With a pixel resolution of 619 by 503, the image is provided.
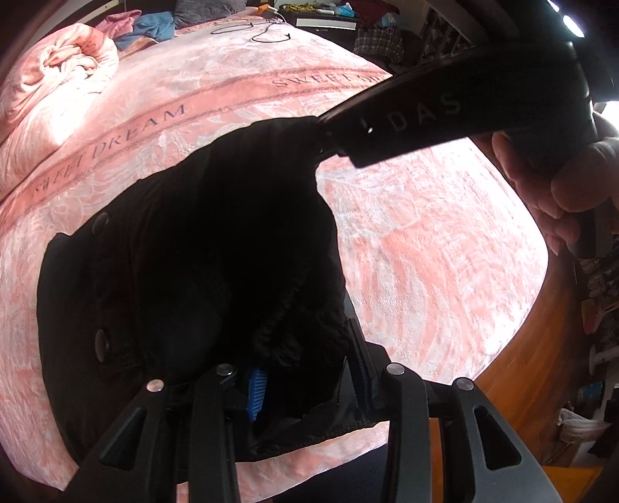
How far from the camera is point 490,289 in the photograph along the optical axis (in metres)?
0.242

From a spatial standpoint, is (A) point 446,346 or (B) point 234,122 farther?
(B) point 234,122

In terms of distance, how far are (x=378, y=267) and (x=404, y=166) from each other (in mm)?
176

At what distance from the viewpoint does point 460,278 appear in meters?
0.243

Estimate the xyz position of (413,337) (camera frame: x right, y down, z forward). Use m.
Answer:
(0.104, 0.073, 0.212)

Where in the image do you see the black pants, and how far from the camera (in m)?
(201, 248), 0.136 m

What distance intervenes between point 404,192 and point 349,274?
145 millimetres

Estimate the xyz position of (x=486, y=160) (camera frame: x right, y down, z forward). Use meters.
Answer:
(0.395, -0.228, 0.381)

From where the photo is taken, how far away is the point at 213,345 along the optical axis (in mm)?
118

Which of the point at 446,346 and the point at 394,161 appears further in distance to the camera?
the point at 394,161

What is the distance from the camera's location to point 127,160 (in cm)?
26.5

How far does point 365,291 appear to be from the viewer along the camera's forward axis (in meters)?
0.224

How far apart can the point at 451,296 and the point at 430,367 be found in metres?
0.086

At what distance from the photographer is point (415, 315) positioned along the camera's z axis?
221mm

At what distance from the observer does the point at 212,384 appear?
0.223 feet

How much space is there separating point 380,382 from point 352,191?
9.19 inches

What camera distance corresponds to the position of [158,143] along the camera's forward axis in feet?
0.919

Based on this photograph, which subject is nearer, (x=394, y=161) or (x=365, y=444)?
(x=365, y=444)
